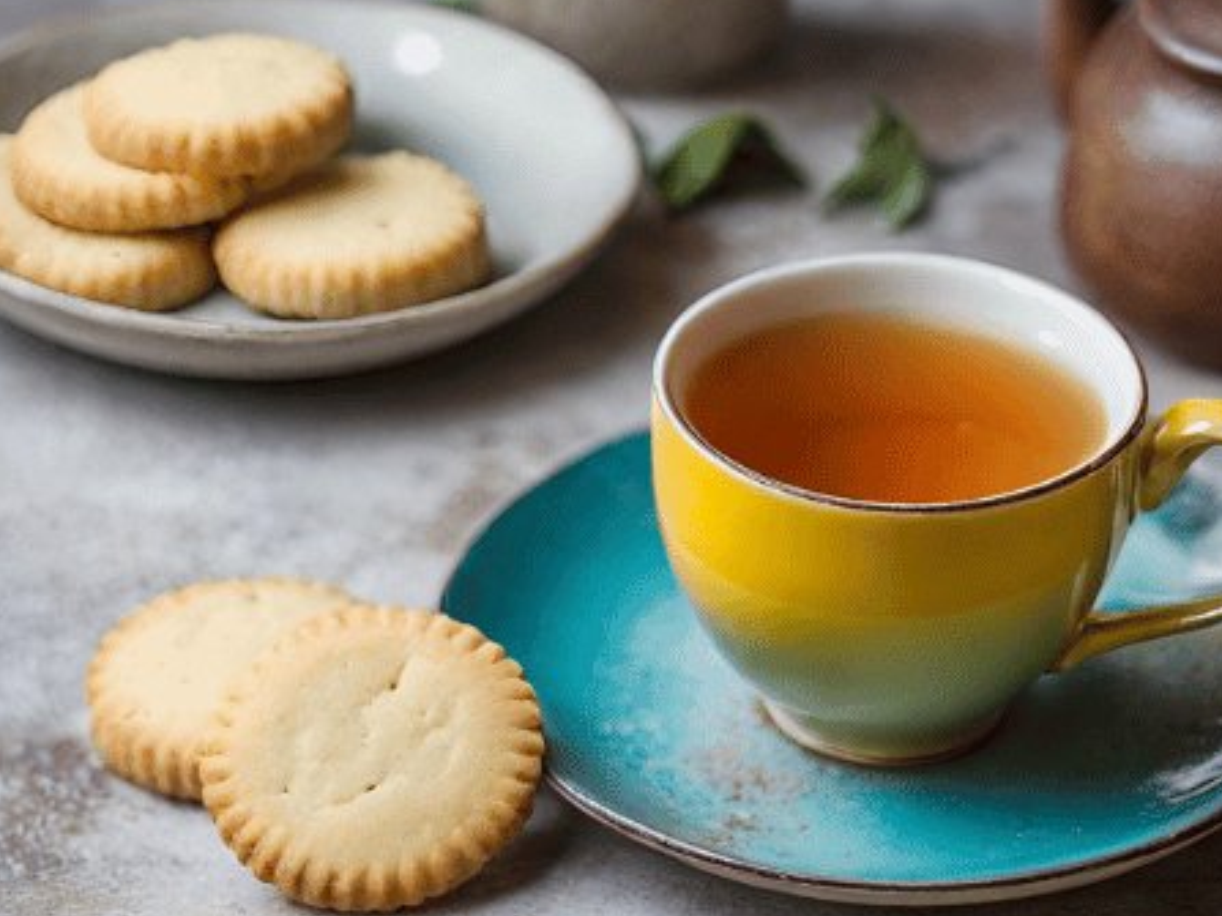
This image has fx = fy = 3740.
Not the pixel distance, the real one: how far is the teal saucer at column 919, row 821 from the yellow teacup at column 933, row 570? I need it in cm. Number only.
4.8
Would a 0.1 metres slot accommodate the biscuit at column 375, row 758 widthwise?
yes
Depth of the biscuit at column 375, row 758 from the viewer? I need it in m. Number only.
0.610
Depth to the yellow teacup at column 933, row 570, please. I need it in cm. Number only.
59.3
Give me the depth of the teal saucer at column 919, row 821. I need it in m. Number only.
0.614
